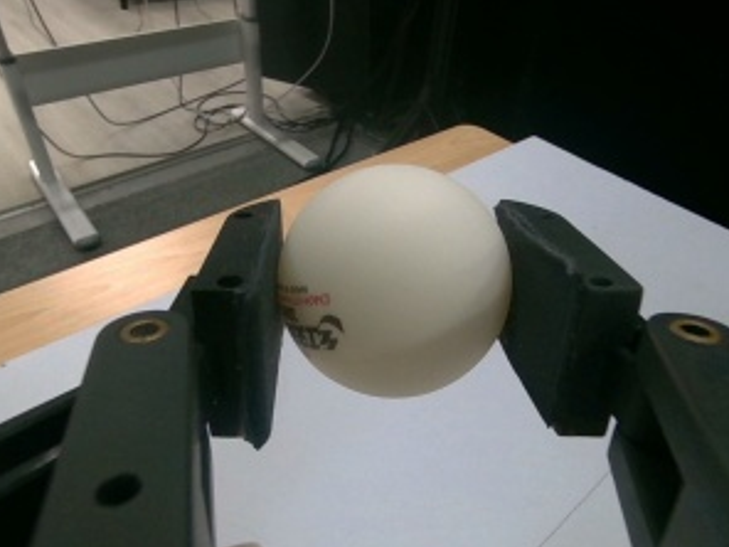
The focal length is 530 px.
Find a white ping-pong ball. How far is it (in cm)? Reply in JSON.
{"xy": [395, 259], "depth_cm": 9.6}
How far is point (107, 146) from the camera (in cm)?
189.4
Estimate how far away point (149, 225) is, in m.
1.559
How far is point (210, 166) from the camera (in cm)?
183.9
